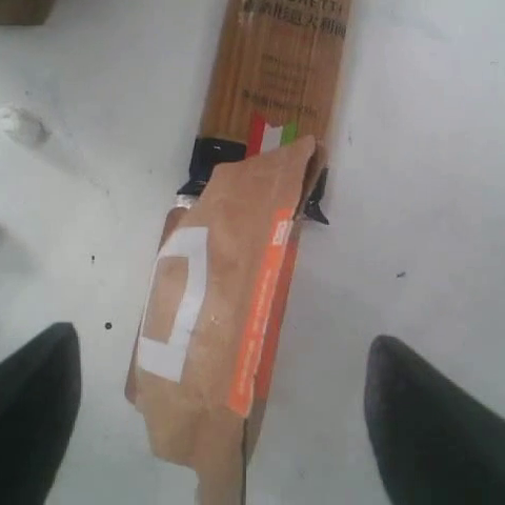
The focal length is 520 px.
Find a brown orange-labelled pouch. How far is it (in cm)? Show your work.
Location: (206, 342)
Endpoints: (179, 463), (252, 158)
Size in the image = sqrt((252 - 179)**2 + (463 - 158)**2) = 314 px
True size ~ 11.6 cm
Distance = focal length * true size / size in the image = 520 * 11.6 / 314 = 19.2 cm
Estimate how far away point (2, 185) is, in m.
0.320
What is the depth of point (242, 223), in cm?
19.2
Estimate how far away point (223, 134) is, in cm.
32.8
